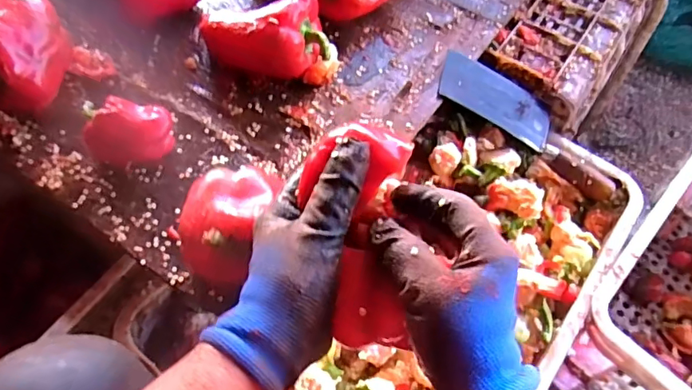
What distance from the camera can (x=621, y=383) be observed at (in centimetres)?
56.0

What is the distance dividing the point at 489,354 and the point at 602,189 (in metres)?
0.400

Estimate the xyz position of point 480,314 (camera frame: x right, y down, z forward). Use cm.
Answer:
(7.7, 6.8, 29.6)

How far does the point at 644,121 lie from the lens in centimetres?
105.6

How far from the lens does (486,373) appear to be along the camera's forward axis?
289mm

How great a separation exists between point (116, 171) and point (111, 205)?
0.121 feet

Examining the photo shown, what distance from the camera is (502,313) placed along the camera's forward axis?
1.012ft

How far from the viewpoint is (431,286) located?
29.9 cm

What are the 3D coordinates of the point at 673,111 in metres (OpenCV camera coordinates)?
(0.704, -0.180, 1.080)

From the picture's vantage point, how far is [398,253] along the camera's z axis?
0.314 meters

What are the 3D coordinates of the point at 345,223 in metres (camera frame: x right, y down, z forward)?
(0.000, 0.018, 0.336)

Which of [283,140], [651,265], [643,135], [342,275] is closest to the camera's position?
[342,275]

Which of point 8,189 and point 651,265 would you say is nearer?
point 8,189

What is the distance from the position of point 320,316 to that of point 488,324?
103 mm

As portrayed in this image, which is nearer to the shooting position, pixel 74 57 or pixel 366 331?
pixel 366 331

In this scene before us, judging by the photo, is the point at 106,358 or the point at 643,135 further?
the point at 643,135

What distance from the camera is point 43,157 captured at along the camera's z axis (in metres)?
0.510

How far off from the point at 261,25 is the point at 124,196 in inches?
8.39

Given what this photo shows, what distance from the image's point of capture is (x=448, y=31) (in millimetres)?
645

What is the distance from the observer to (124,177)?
50.2cm

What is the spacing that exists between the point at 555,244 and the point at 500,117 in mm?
157

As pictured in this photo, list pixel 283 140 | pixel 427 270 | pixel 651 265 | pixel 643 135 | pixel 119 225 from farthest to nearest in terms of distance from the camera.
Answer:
pixel 643 135
pixel 651 265
pixel 283 140
pixel 119 225
pixel 427 270

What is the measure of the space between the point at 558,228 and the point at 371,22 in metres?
0.334
